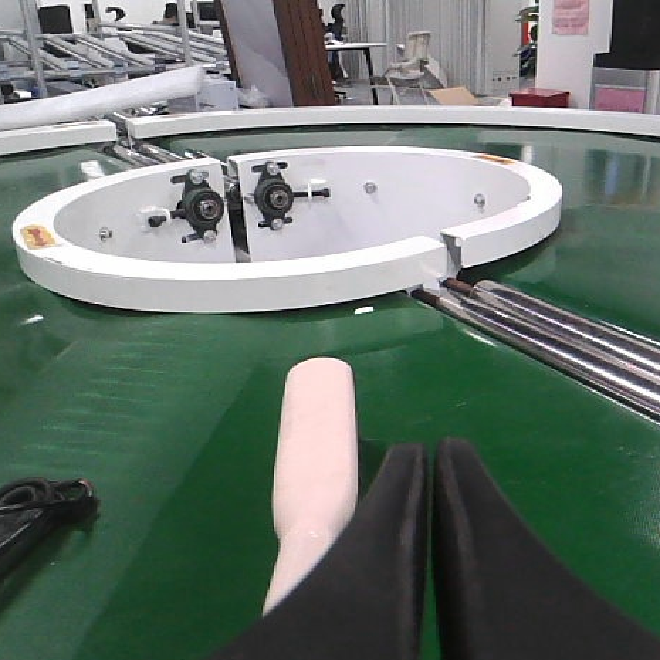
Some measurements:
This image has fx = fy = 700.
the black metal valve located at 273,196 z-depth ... 43.0 inches.
